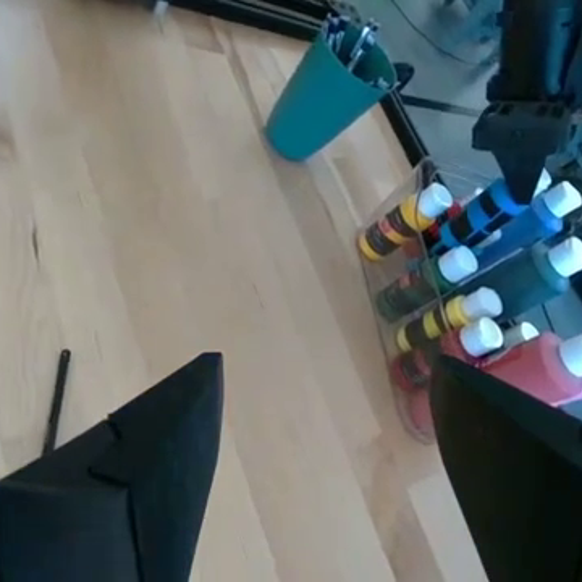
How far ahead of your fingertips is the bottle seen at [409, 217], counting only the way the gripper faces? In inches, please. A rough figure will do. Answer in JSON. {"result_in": 15}
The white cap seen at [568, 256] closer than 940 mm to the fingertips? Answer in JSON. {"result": true}
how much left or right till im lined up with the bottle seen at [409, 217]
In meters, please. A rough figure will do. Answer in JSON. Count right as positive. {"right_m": 0.11}
